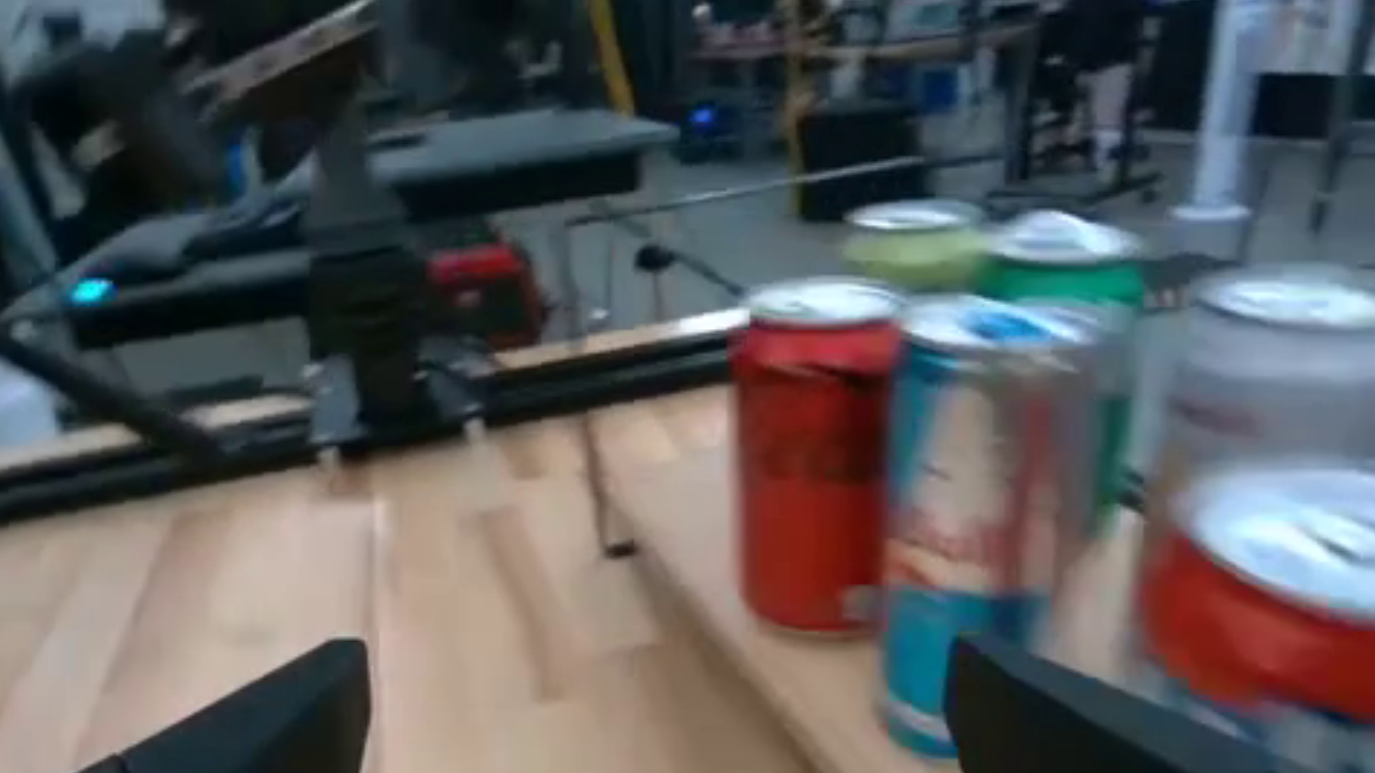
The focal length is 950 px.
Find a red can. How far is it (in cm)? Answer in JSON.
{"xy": [814, 345], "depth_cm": 30.1}
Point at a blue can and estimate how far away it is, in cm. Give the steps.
Pixel: (997, 389)
Opposite edges: (887, 522), (1083, 538)
Size in pixels = sqrt((1083 - 887)^2 + (538 - 522)^2) = 197 px
Real size: about 5.2 cm
Distance = focal length * real size / size in pixels = 950 * 5.2 / 197 = 25.1 cm
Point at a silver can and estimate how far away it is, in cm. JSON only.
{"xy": [1318, 363], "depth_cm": 25.9}
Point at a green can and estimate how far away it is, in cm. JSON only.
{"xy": [1060, 259], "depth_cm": 34.0}
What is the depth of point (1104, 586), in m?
0.345
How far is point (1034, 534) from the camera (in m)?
0.252
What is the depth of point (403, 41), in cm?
31.1
